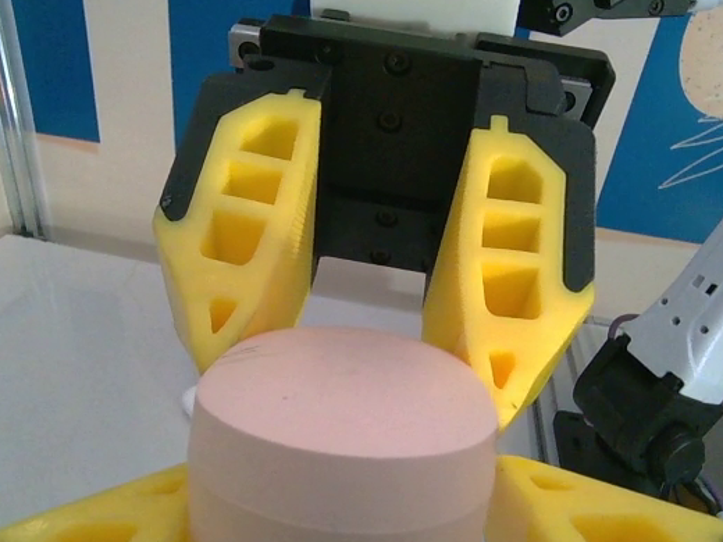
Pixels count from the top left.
| pixel (586,373)/pixel (0,387) farther from lens | Pixel (0,387). |
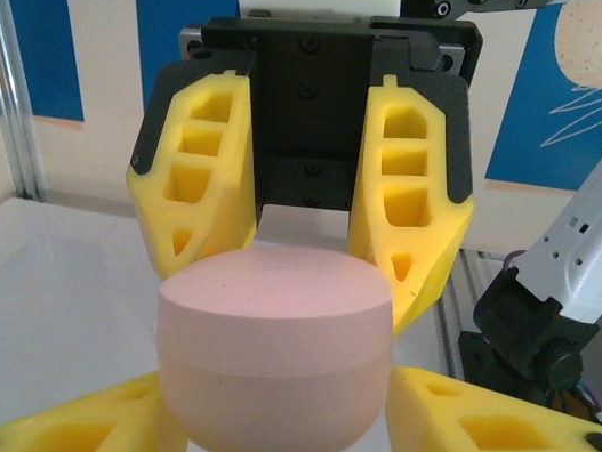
| pixel (247,168)/pixel (293,442) farther from lens | Pixel (247,168). |
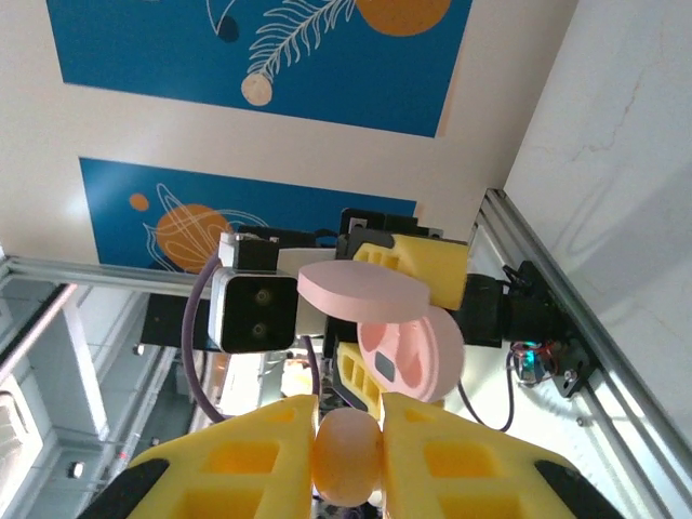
| pixel (79,388)/pixel (368,146) farther from lens | Pixel (79,388). |
